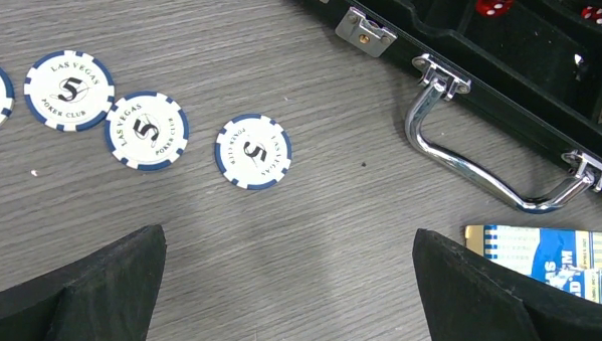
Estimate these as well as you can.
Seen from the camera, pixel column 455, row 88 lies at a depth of 23.1 cm.
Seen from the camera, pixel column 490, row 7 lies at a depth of 27.1 cm.
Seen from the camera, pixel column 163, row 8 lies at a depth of 22.9 cm.
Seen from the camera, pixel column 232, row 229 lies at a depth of 22.0 cm.
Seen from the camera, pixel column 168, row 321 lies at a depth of 20.5 cm.
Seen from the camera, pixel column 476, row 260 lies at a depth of 11.2 cm.
